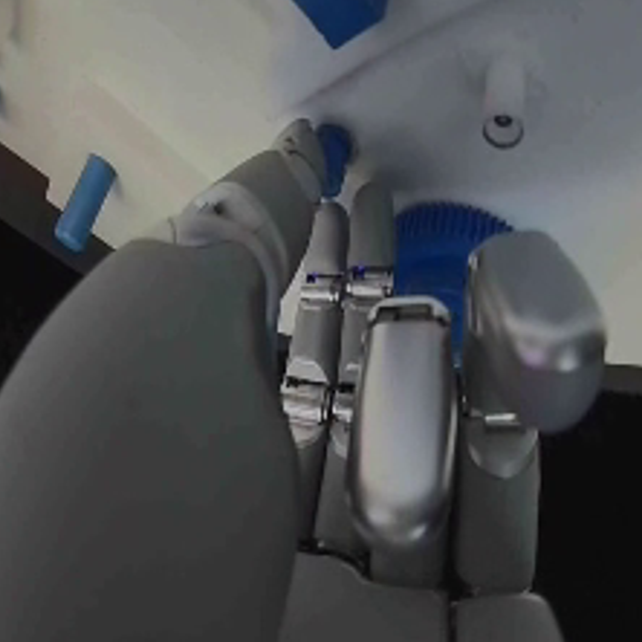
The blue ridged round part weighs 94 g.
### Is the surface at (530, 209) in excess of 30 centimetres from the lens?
no

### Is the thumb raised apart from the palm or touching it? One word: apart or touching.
apart

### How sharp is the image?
Soft and slightly blurry.

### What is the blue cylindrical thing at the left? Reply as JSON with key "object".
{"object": "peg"}

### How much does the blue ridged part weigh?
The blue ridged part weighs 94 g.

